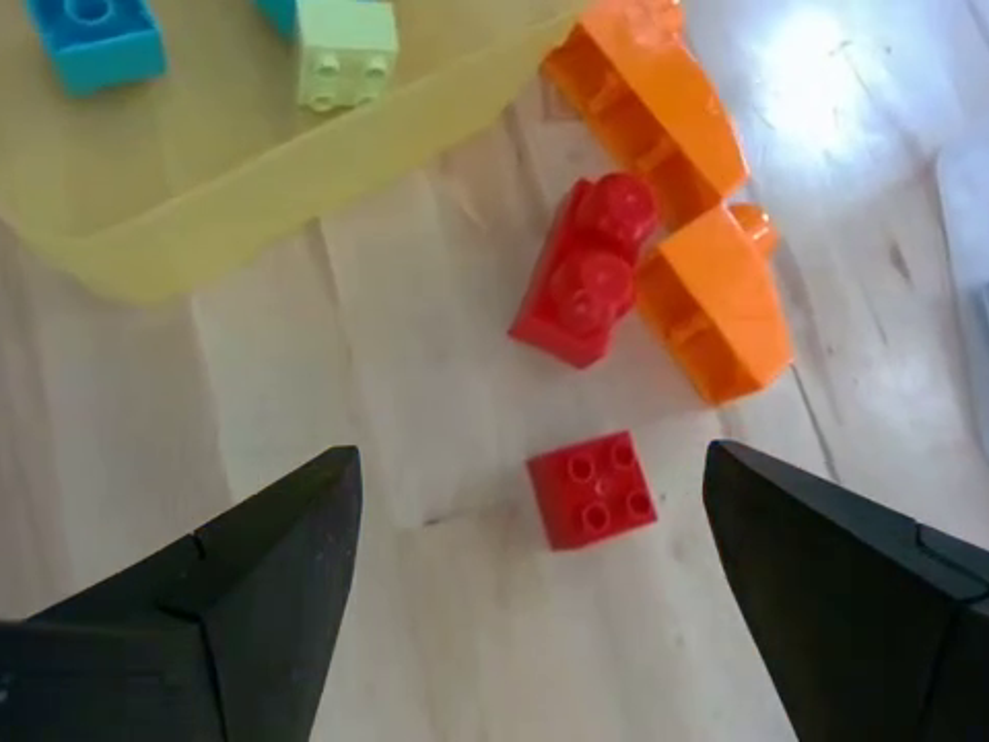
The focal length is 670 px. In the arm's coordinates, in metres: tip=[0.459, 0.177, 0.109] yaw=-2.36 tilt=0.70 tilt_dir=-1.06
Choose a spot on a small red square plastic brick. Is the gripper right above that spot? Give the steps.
Small red square plastic brick: at (592, 487)
Where the gripper would land: (437, 532)
Gap right in the image ≈ 0.047 m
Gap up in the image ≈ 0.014 m
Image right, in the arm's axes = (cos(yaw), sin(yaw)) = (cos(-2.36), sin(-2.36)) = (-0.710, -0.704)
Image up, in the arm's axes = (-sin(yaw), cos(yaw)) = (0.704, -0.710)
Move = gap right * image right + gap up * image up = 0.047 * (-0.710, -0.704) + 0.014 * (0.704, -0.710) = (-0.024, -0.043) m
New position = tip + move = (0.459, 0.177) + (-0.024, -0.043) = (0.435, 0.134) m
Length of the move = sqrt((-0.024)^2 + (-0.043)^2) = 0.049 m
Lined up (within 0.02 m)? 0.049 >= 0.02, so no
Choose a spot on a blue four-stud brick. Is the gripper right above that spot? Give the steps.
Blue four-stud brick: at (101, 38)
Where the gripper would land: (437, 532)
Gap right in the image ≈ -0.112 m
Gap up in the image ≈ 0.138 m
Image right, in the arm's axes = (cos(yaw), sin(yaw)) = (cos(-2.36), sin(-2.36)) = (-0.710, -0.704)
Image up, in the arm's axes = (-sin(yaw), cos(yaw)) = (0.704, -0.710)
Move = gap right * image right + gap up * image up = -0.112 * (-0.710, -0.704) + 0.138 * (0.704, -0.710) = (0.177, -0.019) m
New position = tip + move = (0.459, 0.177) + (0.177, -0.019) = (0.636, 0.158) m
Length of the move = sqrt(0.177^2 + (-0.019)^2) = 0.178 m
Lined up (within 0.02 m)? 0.178 >= 0.02, so no
